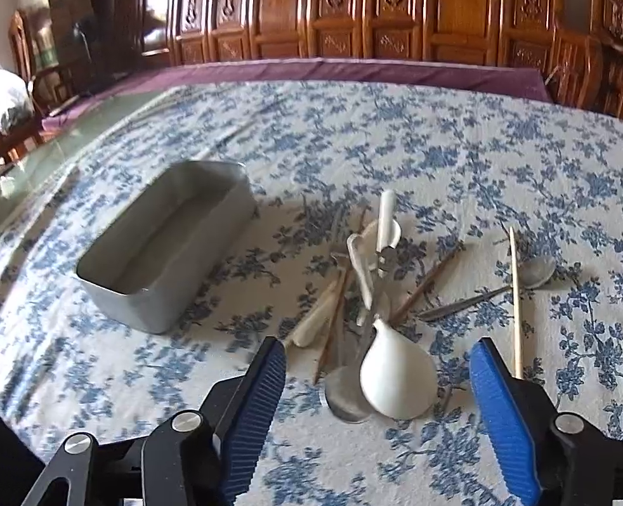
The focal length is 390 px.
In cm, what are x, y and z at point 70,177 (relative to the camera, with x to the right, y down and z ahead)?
(-46.1, -13.6, 62.8)

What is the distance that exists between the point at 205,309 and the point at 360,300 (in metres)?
0.145

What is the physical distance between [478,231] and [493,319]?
0.381 feet

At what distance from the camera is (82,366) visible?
0.323 m

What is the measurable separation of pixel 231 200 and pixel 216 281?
0.279 ft

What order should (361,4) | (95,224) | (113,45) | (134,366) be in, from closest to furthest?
(134,366) < (95,224) < (361,4) < (113,45)

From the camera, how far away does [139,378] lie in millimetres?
308

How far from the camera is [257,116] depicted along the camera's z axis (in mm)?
680

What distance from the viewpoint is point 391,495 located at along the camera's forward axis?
0.213 metres

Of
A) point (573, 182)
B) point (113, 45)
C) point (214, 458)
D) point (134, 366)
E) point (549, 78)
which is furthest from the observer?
point (113, 45)

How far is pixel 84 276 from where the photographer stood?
0.360 meters

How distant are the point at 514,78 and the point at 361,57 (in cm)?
57.2

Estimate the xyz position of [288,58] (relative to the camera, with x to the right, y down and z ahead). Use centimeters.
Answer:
(-11.5, -76.2, 141.2)

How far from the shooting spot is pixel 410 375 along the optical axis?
0.253 metres

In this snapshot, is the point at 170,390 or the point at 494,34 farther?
the point at 494,34

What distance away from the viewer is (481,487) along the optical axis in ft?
0.666

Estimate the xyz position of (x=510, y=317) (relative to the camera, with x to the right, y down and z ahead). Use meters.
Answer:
(0.167, 0.056, 0.299)

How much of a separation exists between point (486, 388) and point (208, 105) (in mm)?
813

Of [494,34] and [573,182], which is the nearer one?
[573,182]

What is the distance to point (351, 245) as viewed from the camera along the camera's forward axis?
1.181ft

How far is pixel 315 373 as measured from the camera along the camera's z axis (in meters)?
0.289

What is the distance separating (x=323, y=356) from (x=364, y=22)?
132.1 centimetres

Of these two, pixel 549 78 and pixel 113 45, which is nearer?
pixel 549 78
